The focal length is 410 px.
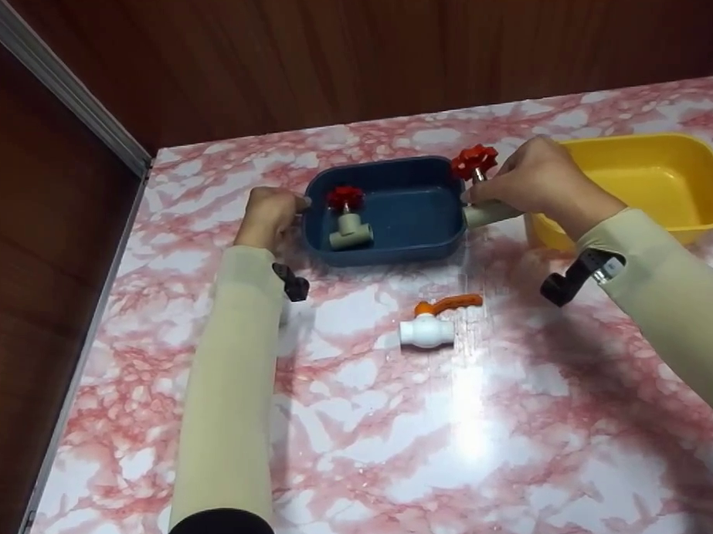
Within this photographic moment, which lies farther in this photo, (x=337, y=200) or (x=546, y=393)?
(x=337, y=200)

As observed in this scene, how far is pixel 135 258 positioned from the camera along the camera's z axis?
0.738 meters

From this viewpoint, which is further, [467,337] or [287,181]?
[287,181]

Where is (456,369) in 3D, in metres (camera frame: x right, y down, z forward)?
(0.133, 0.135, 0.530)

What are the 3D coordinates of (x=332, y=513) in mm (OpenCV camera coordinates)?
(-28, 295, 487)

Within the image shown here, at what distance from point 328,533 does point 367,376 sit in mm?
186

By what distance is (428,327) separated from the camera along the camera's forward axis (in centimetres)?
52.7

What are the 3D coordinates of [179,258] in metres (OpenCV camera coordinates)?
(-0.305, -0.015, 0.720)

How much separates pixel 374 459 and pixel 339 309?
0.211 m

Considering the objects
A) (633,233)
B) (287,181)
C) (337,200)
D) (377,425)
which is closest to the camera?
(633,233)

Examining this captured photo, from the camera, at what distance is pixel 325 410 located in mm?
543

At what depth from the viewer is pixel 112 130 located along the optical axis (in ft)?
2.626

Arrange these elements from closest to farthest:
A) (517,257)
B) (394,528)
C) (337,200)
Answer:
(394,528) → (517,257) → (337,200)

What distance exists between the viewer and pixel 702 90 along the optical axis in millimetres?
656

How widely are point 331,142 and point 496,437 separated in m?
0.571

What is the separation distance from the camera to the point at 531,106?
28.24 inches

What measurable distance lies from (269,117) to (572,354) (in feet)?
2.153

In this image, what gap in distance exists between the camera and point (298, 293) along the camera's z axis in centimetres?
54.2

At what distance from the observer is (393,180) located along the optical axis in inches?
26.39

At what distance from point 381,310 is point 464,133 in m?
0.361

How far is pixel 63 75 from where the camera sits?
704mm

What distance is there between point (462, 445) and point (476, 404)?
0.051 metres

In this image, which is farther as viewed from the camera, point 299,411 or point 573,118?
point 573,118
